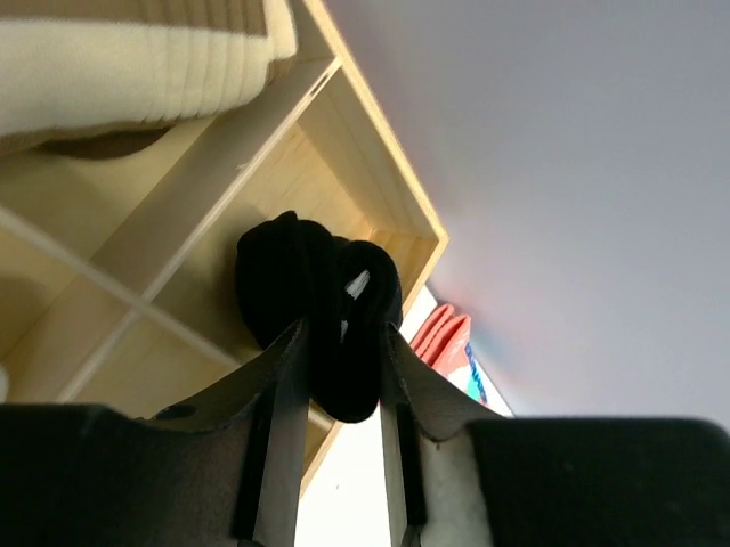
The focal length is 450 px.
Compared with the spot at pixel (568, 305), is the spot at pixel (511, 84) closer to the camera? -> yes
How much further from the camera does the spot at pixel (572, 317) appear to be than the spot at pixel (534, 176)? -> roughly 7.7 centimetres
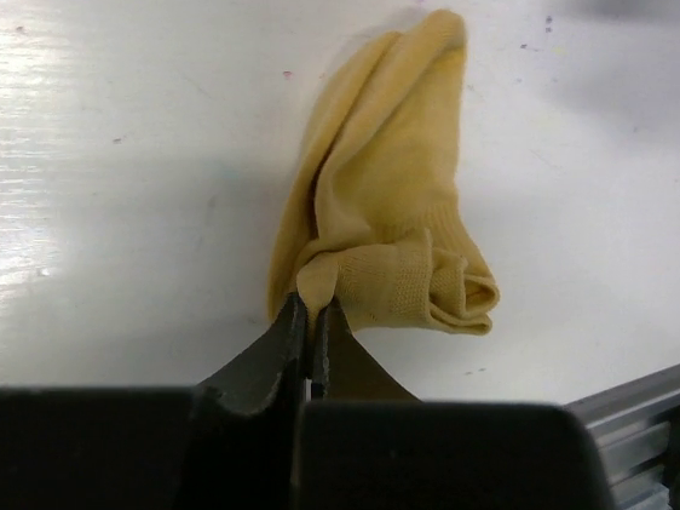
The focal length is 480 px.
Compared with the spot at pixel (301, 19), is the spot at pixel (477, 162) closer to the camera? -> no
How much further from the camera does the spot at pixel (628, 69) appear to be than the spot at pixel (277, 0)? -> roughly 7.2 centimetres
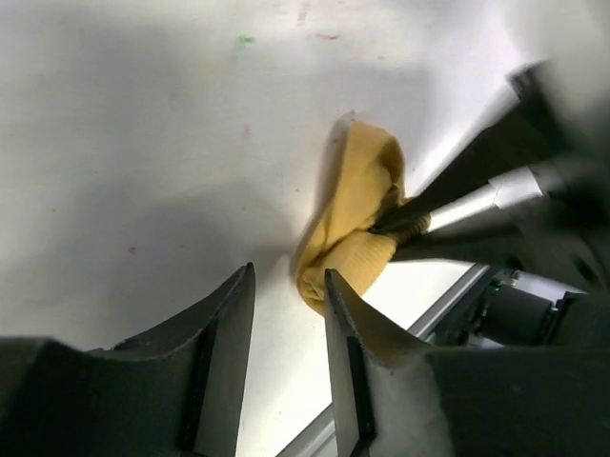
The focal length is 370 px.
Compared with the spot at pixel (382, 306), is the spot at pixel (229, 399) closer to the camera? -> yes
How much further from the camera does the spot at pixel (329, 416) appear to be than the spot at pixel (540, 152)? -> roughly 15.8 centimetres
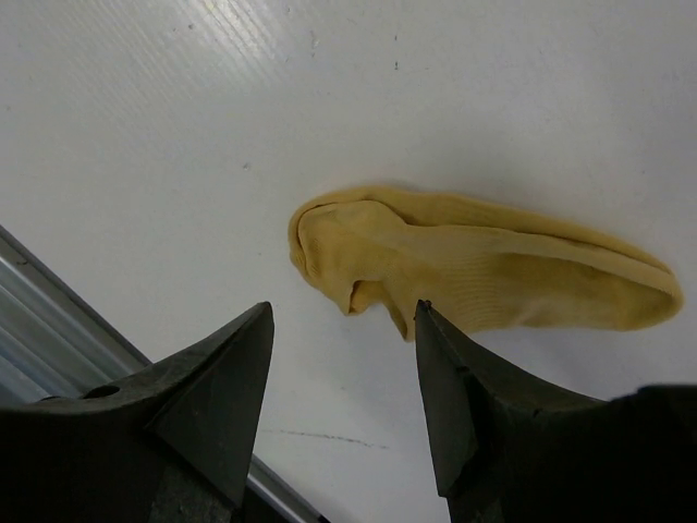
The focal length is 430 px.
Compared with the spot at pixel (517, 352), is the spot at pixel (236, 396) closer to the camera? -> yes
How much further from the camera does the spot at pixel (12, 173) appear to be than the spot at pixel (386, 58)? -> roughly 4.6 centimetres
